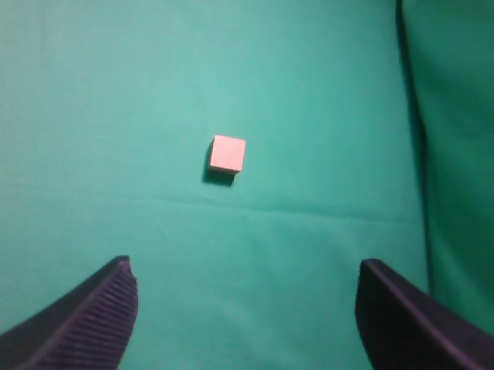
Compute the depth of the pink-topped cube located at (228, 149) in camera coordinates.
34.7 centimeters.
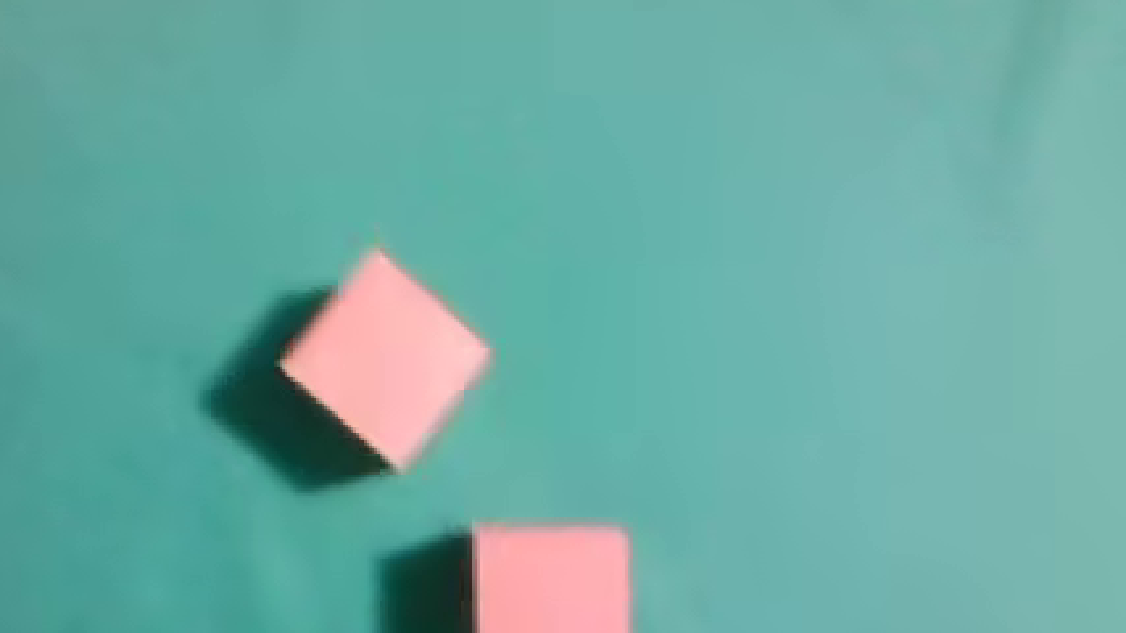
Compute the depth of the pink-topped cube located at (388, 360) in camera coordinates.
25.6 centimeters.
